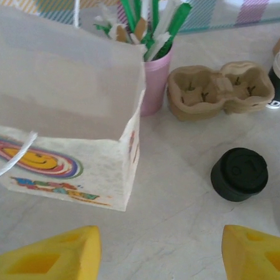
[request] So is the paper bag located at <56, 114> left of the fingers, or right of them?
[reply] Looks like left.
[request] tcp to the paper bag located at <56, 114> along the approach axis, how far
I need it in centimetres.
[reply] I'd say 31.8 centimetres.
